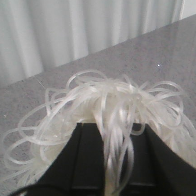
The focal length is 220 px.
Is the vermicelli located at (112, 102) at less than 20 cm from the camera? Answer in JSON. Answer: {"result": true}
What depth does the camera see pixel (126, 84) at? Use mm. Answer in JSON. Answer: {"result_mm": 132}
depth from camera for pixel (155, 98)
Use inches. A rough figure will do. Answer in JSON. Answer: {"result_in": 5}
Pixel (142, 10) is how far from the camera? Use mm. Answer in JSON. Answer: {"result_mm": 668}
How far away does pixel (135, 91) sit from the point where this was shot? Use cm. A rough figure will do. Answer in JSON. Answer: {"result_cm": 13}
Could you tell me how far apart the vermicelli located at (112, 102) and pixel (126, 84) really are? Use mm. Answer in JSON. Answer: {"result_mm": 19}
